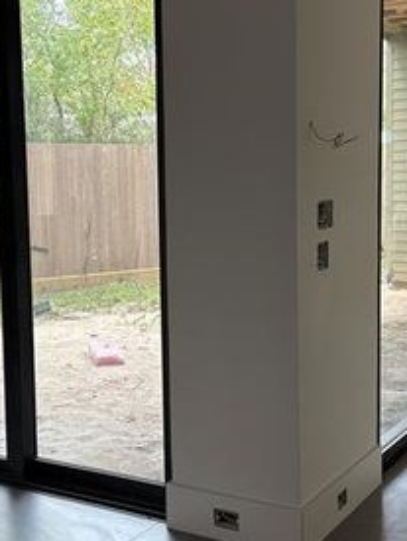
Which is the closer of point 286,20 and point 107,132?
point 286,20

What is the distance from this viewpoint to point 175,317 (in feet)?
10.2

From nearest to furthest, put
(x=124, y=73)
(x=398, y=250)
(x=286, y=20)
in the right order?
(x=286, y=20), (x=124, y=73), (x=398, y=250)

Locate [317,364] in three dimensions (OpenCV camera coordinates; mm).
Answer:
(395, 330, 3040)

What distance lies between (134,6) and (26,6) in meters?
0.49

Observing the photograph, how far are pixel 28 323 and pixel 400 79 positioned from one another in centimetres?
202

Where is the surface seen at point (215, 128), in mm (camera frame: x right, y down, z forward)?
(38, -485, 2927)

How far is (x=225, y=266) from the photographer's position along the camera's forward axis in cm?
297

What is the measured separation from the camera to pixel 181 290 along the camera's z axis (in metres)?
3.07

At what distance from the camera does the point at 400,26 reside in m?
3.92

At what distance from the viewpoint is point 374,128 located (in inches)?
137

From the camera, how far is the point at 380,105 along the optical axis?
11.7 feet

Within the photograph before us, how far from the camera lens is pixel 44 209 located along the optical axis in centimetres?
348

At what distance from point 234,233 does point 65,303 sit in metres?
0.92

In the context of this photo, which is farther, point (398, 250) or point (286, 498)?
point (398, 250)

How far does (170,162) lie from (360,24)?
0.94 metres

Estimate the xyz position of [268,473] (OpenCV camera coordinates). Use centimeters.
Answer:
(22, 69, 297)

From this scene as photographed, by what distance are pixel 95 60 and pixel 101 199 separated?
0.55 metres

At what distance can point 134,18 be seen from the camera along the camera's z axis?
127 inches

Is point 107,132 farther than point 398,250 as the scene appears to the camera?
No

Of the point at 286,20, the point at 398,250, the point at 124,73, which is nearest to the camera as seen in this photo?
the point at 286,20

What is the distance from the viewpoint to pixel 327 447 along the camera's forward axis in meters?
3.15

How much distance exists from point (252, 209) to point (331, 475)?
3.40ft
